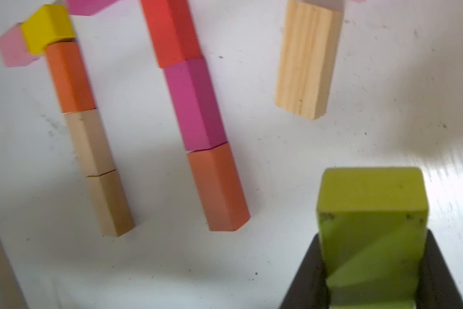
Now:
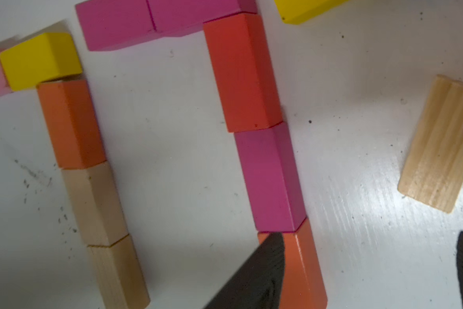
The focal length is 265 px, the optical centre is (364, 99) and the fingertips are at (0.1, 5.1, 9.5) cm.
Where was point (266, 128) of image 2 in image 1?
[182, 61]
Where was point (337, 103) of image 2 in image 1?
[238, 38]
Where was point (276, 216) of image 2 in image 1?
[197, 137]
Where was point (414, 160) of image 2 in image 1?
[282, 75]
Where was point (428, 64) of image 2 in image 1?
out of view
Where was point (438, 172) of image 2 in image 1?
[299, 83]
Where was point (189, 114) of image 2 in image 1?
[142, 61]
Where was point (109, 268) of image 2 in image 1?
[99, 194]
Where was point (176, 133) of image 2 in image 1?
[136, 79]
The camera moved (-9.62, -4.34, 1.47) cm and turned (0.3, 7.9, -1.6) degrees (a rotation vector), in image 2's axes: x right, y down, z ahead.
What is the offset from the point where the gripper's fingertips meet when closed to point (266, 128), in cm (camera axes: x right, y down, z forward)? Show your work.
In image 1: (182, 61)
Lens distortion: small
Corrected for the turn = (182, 61) rotated by (-0.3, -7.9, 1.6) degrees = (124, 52)
Disparity in x = 124 - 266 = -142 px
Pixels from centre = 124 - 364 = -240 px
Depth = (focal length * move right - pixels from centre * move ahead) / disparity = (265 * (-9.62) - (-240) * 1.47) / (-142) = (-2549.3 - (-352.8)) / (-142) = -2196.5 / (-142) = 15.5 cm
Right of the camera = (x - centre x) * depth / focal length = (266 - 364) * 15.5 / 265 = -5.7 cm
Down from the camera = (y - centre y) * depth / focal length = (128 - 99) * 15.5 / 265 = 1.7 cm
From the fingertips = (right, down, depth) - fingertips = (-5.7, 1.7, 15.5) - (0.1, 5.1, 9.5) = (-5.8, -3.4, 6.0) cm
Between the fingers? no
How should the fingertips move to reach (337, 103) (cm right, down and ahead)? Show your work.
In image 1: (238, 38)
Lens distortion: small
Corrected for the turn = (238, 38) rotated by (-0.3, -7.9, 1.6) degrees = (192, 30)
Disparity in x = 192 - 337 = -145 px
Pixels from centre = 192 - 364 = -172 px
Depth = (focal length * move right - pixels from centre * move ahead) / disparity = (265 * (-9.62) - (-172) * 1.47) / (-145) = (-2549.3 - (-252.84)) / (-145) = -2296.46 / (-145) = 15.8 cm
Right of the camera = (x - centre x) * depth / focal length = (337 - 364) * 15.8 / 265 = -1.6 cm
Down from the camera = (y - centre y) * depth / focal length = (103 - 99) * 15.8 / 265 = 0.2 cm
From the fingertips = (right, down, depth) - fingertips = (-1.6, 0.2, 15.8) - (0.1, 5.1, 9.5) = (-1.7, -4.9, 6.3) cm
Between the fingers? no
